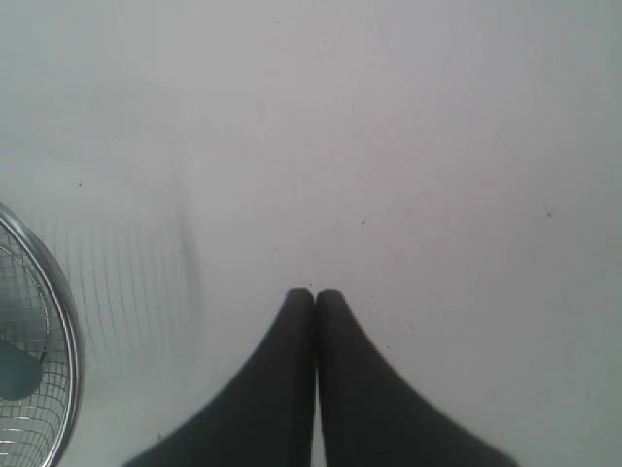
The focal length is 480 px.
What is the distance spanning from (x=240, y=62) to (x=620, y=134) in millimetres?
214

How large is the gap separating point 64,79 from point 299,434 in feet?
0.845

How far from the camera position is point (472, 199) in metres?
0.272

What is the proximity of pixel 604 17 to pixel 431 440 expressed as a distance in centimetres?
28.1

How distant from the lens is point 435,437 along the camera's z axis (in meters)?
0.063

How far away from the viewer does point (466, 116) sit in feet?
0.880

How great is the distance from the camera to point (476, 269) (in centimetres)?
27.4

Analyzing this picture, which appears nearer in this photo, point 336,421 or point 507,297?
point 336,421

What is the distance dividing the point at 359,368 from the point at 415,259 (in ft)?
0.648

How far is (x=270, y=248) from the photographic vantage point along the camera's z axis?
27.6 centimetres

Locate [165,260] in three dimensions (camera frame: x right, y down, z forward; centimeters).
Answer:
(-8.3, 2.7, 27.8)

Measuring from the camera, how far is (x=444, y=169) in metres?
0.271

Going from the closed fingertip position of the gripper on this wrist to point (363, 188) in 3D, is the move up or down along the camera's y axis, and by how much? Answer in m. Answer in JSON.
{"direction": "up", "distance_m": 0.046}

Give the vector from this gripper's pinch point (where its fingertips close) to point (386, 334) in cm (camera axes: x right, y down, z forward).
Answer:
(4.5, 3.8, 15.7)

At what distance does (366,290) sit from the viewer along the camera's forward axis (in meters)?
0.275

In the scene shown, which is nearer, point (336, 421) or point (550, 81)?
point (336, 421)

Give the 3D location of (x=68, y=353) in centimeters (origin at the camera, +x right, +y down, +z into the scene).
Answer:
(-11.1, 6.5, 22.2)

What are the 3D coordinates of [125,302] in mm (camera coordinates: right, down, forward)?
(-107, 52, 280)

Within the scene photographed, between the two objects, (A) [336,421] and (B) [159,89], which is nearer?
(A) [336,421]

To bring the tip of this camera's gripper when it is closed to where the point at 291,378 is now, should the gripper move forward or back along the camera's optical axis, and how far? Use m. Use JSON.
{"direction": "back", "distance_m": 0.038}

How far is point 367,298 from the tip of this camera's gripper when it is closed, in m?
0.160

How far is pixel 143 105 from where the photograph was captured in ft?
0.893

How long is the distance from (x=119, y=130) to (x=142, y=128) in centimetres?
1.3

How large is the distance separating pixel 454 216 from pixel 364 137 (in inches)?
2.66

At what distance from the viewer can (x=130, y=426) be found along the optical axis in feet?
0.928
